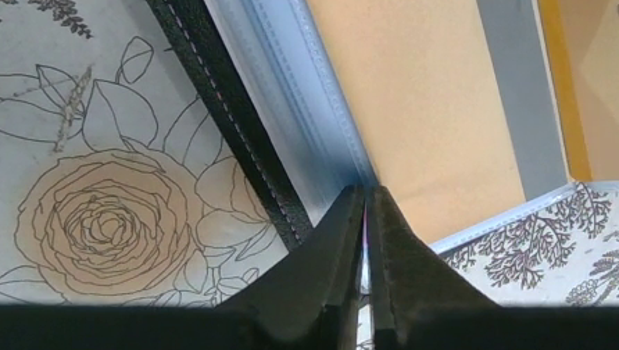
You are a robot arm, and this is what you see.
Looking at this photo, what's the depth of pixel (536,203)?
(A) 11 centimeters
(B) 16 centimeters
(B) 16 centimeters
Looking at this photo, what's the depth of pixel (569,115)?
(A) 10 centimeters
(B) 20 centimeters
(C) 14 centimeters
(C) 14 centimeters
Looking at this photo, what's the depth of pixel (350,7)?
(A) 12 centimeters
(B) 23 centimeters
(C) 42 centimeters
(A) 12 centimeters
Looking at this photo, what's the depth of pixel (181,140)?
(A) 14 centimeters
(B) 9 centimeters
(A) 14 centimeters
